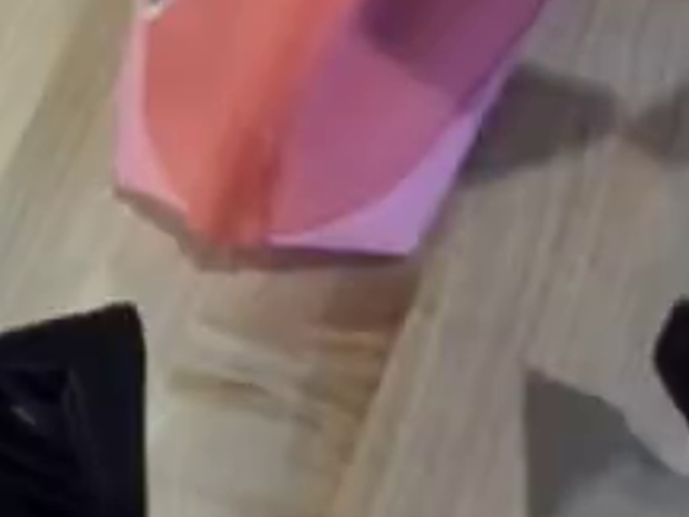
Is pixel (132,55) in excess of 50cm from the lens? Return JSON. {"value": false}
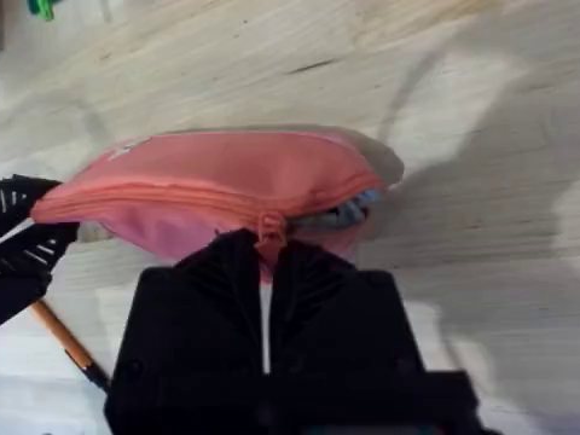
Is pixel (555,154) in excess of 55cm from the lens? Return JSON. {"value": false}
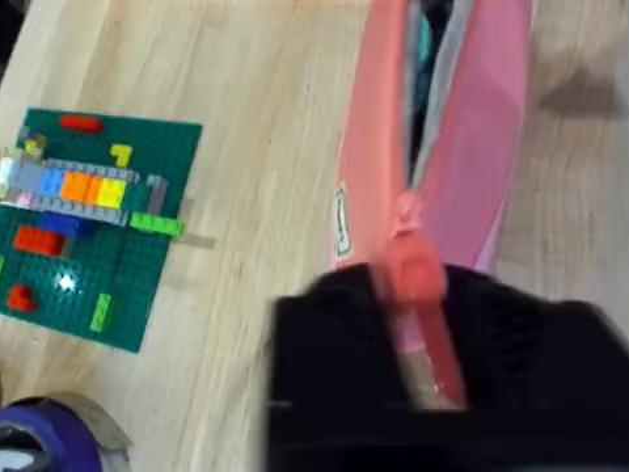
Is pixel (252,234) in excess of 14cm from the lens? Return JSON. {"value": true}
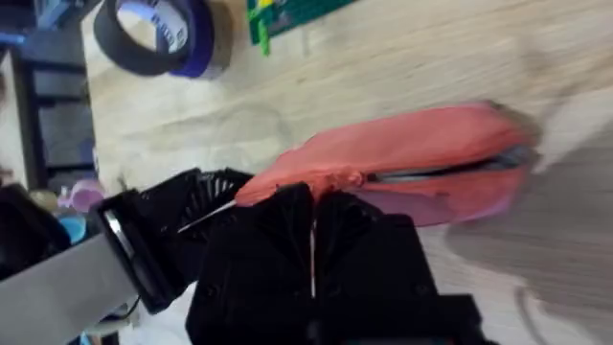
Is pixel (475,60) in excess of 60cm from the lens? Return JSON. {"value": false}
